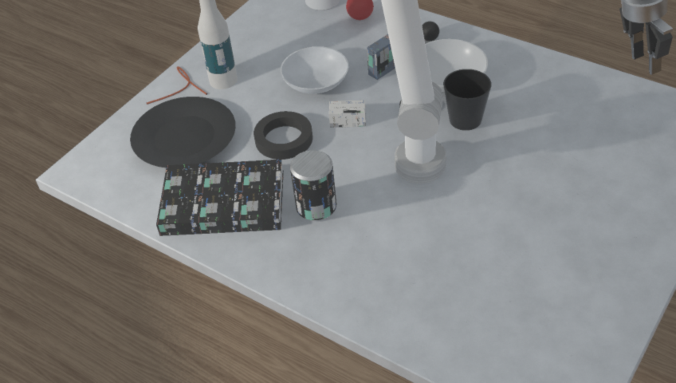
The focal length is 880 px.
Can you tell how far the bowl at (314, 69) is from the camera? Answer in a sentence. That's 1.86 m.
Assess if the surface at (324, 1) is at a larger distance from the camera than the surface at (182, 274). no
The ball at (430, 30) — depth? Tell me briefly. About 1.88 m.
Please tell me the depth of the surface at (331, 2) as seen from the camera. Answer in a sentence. That's 2.00 m.
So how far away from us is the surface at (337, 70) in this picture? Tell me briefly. 1.84 m from the camera.
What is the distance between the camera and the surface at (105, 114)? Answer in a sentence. Its depth is about 2.77 m.
